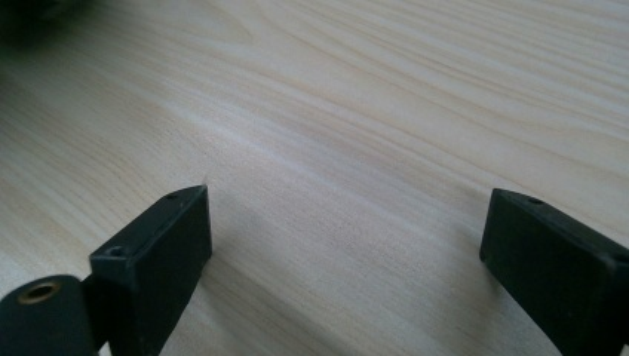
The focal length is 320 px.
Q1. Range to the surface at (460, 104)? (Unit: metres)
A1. ~0.13 m

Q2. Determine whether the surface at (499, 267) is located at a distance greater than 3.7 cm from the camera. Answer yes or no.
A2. yes

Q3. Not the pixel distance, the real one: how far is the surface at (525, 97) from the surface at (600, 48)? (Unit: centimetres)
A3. ~5 cm

